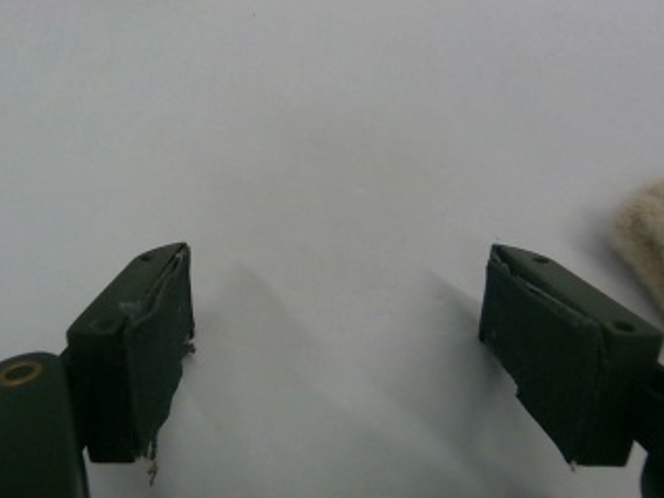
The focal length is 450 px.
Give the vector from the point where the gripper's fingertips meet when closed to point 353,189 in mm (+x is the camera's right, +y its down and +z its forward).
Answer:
(5, -23, 17)

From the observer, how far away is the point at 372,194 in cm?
12.9

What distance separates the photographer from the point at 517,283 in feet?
0.27

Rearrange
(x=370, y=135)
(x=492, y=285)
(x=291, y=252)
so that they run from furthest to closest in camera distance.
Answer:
(x=370, y=135), (x=291, y=252), (x=492, y=285)

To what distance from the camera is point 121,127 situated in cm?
13.6

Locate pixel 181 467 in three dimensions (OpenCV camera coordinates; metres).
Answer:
(-0.032, 0.046, 0.092)

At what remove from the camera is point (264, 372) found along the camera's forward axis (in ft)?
0.34

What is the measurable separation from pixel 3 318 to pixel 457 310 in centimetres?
11.2

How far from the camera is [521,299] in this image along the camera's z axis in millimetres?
82

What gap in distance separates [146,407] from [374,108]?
114mm

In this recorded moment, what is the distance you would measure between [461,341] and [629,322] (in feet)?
0.15

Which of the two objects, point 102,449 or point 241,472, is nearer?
point 102,449

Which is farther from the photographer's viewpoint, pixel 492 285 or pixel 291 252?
pixel 291 252

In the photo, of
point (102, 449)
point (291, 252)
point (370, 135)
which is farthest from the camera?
point (370, 135)

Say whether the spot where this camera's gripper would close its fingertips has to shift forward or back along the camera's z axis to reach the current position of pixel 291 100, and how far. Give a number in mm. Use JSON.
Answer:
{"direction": "forward", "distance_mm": 33}

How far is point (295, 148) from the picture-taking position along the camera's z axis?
5.35 inches

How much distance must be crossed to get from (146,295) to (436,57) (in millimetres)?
136

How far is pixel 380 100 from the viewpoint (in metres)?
0.15

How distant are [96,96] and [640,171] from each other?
0.17 metres

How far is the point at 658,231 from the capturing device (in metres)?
0.11

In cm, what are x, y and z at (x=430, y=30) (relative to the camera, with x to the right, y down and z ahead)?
(3.6, -8.1, 16.8)

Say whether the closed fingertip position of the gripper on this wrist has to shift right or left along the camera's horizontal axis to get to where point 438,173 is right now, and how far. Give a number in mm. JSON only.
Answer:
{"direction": "right", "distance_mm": 30}

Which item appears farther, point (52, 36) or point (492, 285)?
point (52, 36)

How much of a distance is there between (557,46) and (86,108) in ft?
0.54

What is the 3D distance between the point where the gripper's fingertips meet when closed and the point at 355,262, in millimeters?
8

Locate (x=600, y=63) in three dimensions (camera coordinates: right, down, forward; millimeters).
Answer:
(94, -65, 164)

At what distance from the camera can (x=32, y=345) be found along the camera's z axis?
0.336 ft
